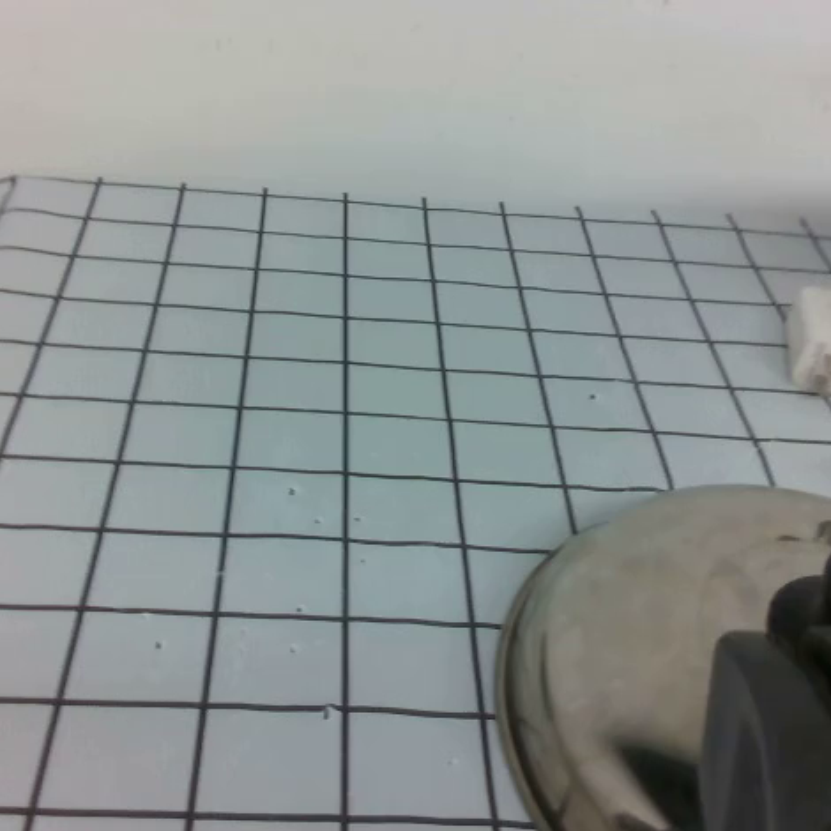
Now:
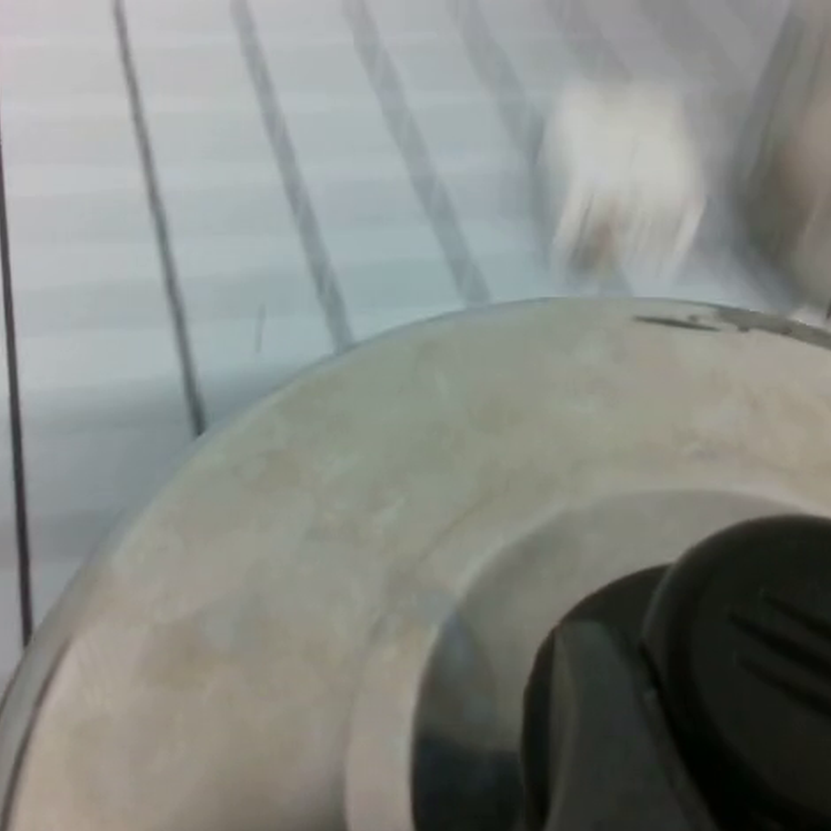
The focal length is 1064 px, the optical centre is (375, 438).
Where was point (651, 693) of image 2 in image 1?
on the gripper
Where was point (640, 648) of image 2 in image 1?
on the gripper
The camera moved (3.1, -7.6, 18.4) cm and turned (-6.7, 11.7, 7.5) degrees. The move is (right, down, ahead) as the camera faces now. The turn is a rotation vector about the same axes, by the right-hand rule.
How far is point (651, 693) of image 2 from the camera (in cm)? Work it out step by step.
Match in image 1: it moves with the camera, so can't triangulate
Depth by eye ~ 9.5 cm
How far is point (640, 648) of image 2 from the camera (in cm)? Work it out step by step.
Match in image 1: it moves with the camera, so can't triangulate
Depth by eye ~ 10.6 cm
